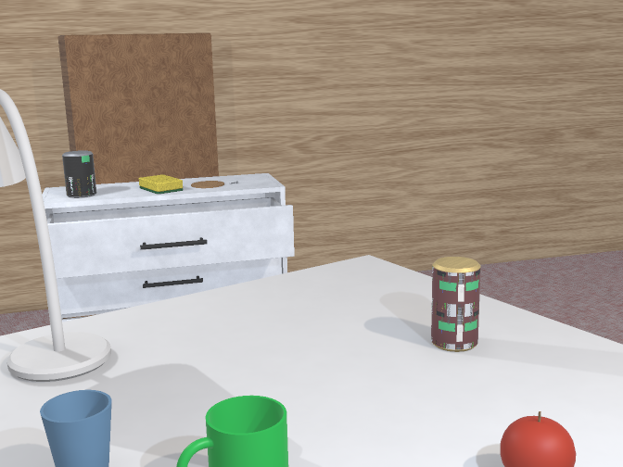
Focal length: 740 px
Checking the can at pixel column 455, row 303 against the spot at pixel column 201, row 191, the one with less depth is the can at pixel column 455, row 303.
The range from the camera to the spot at pixel column 450, row 380 is 946 millimeters.
The distance between the camera and the spot at pixel column 606, row 430 comes out to 818 millimeters.
The actual distance between the spot at pixel column 606, row 430 and the can at pixel column 455, row 303 is close to 262 millimeters.
The spot at pixel column 95, row 319 sits 1186 millimeters from the camera.
